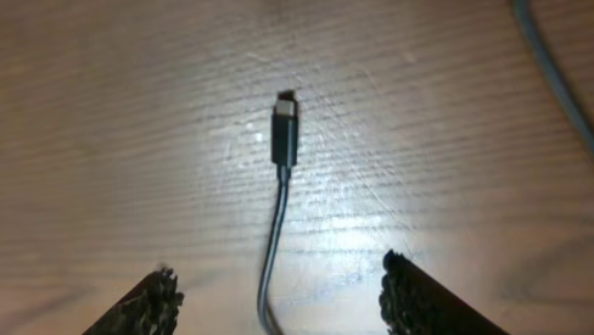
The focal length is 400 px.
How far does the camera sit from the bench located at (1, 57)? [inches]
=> It's about 6.5 in away.
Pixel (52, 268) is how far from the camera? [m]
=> It's about 0.230 m away.
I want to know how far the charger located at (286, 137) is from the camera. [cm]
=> The depth is 17.1 cm.
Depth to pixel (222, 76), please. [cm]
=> It's about 16.5 cm away.
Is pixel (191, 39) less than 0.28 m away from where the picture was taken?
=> yes
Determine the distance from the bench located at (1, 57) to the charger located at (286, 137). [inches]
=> That's roughly 5.3 in.
